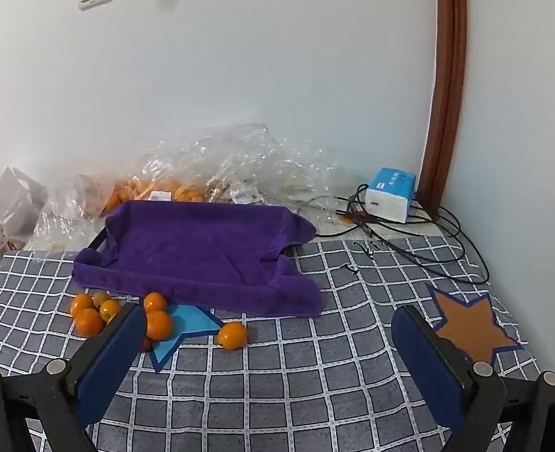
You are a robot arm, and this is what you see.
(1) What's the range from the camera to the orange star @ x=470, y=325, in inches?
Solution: About 12.8 inches from the camera.
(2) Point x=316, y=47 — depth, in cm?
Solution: About 51.7 centimetres from the camera.
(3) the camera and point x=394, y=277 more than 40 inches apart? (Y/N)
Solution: N
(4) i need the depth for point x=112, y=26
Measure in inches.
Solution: 17.4 inches.
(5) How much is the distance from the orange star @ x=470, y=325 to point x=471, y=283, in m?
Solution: 0.098 metres or so.
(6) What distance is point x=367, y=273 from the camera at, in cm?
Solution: Close to 41.9 centimetres.
